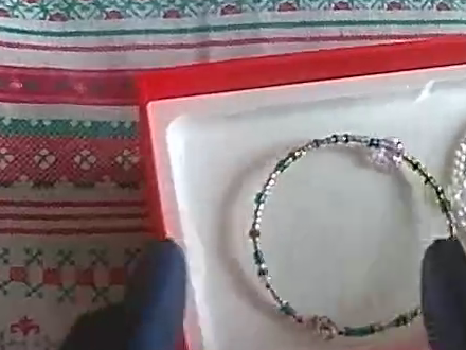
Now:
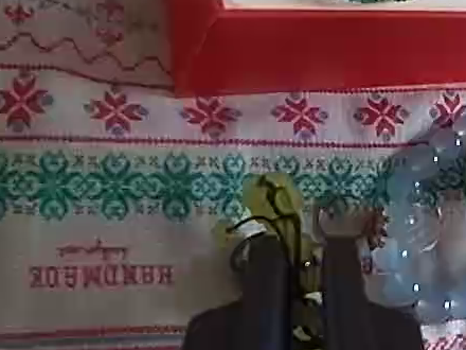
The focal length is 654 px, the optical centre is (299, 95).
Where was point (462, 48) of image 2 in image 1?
out of view
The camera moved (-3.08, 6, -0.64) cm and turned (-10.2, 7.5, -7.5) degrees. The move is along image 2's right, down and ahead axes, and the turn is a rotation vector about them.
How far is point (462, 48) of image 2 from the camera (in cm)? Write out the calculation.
Same point in image 1: out of view, so can't triangulate
Depth ~ 19.4 cm
